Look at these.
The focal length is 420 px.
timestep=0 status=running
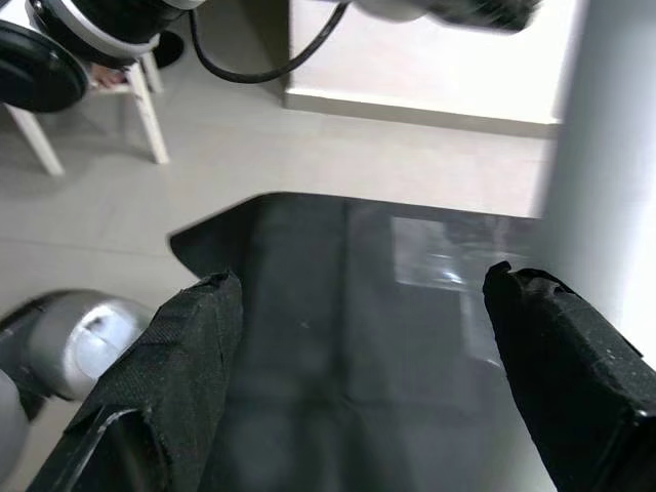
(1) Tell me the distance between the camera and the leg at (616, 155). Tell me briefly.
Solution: The leg at (616, 155) sits about 3.6 inches away.
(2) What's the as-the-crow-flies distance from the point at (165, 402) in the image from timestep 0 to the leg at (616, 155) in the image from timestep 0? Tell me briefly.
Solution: It's about 4.0 inches.
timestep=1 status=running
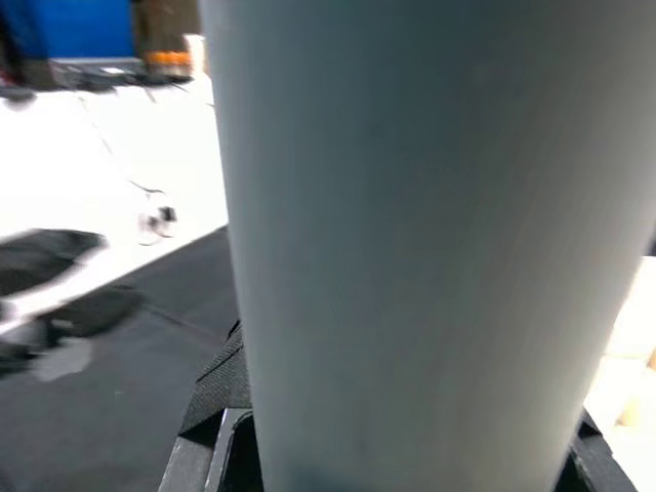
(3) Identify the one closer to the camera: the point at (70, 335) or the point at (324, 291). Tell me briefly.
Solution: Should be the point at (324, 291).
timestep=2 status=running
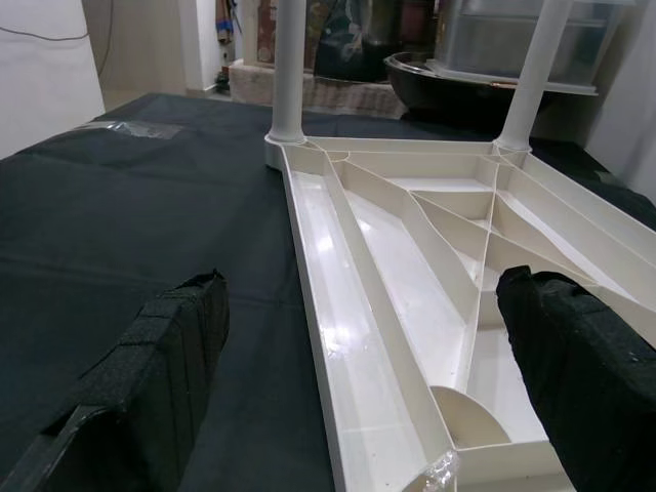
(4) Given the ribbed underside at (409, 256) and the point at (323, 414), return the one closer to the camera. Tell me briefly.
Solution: The point at (323, 414) is closest.
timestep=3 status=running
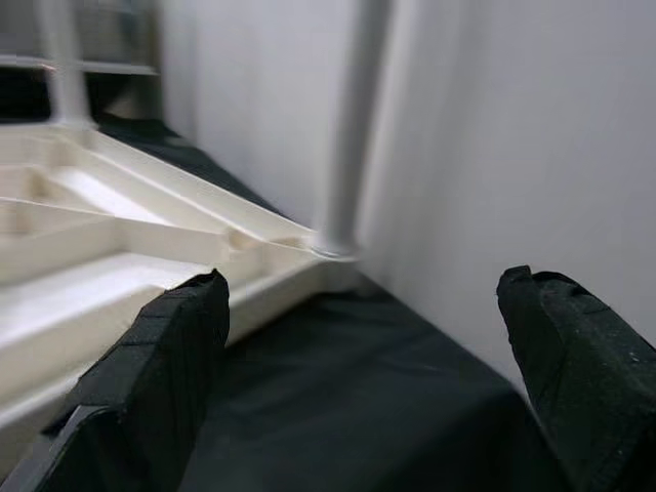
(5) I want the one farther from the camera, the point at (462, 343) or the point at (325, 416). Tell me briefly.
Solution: The point at (462, 343) sits farther back.
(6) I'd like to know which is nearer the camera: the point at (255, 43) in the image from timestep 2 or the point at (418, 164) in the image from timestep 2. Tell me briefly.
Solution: The point at (418, 164) in the image from timestep 2.
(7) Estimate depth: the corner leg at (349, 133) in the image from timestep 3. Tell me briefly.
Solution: It's 13.2 inches away.
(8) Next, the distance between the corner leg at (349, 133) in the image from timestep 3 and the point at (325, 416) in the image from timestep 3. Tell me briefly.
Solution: The distance is about 8.3 inches.
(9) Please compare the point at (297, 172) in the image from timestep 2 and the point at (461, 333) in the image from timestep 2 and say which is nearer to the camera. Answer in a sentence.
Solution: The point at (461, 333) in the image from timestep 2 is in front.
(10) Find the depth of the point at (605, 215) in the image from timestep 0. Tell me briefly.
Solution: Approximately 3.6 inches.
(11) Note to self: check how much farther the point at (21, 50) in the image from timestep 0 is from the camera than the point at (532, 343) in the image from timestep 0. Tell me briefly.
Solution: by 5.8 inches
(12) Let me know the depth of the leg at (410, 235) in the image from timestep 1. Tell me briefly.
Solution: 1.7 inches.
